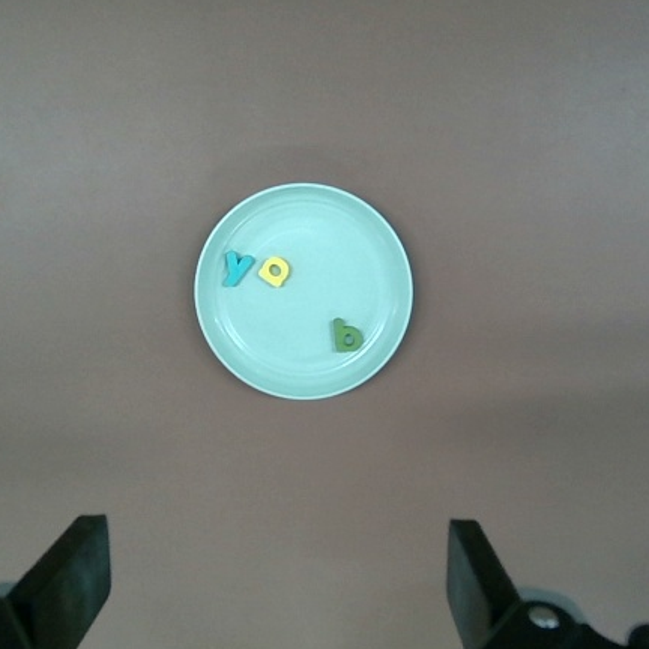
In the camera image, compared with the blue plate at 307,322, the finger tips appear lower.
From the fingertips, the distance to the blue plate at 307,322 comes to 15.6in.
